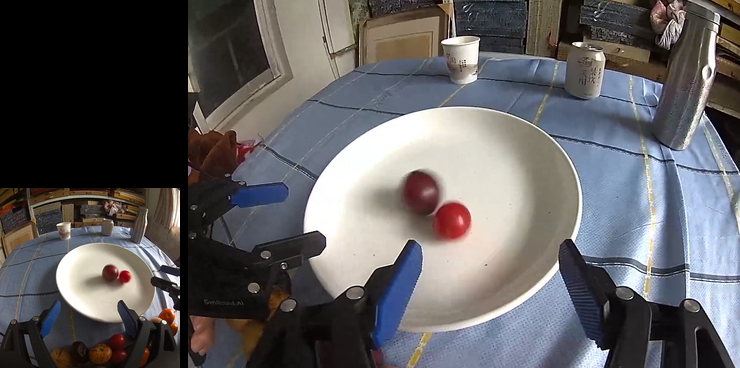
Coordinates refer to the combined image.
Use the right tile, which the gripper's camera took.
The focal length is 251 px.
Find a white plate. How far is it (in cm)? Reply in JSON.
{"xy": [522, 260], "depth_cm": 18.2}
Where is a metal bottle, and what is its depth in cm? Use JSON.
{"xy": [686, 77], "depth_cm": 22.9}
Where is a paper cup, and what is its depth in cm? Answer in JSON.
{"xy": [461, 59], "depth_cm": 41.2}
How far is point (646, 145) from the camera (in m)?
0.295
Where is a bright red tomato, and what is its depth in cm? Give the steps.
Pixel: (451, 219)
Opposite edges: (449, 202), (454, 240)
Size in the image = √((454 − 449)² + (240 − 202)²) = 38 px
Real size ≈ 3.0 cm
Depth = focal length × real size ÷ size in the image = 251 × 3.0 ÷ 38 = 19.8 cm
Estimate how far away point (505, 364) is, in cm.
13.5
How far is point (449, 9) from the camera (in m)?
1.053
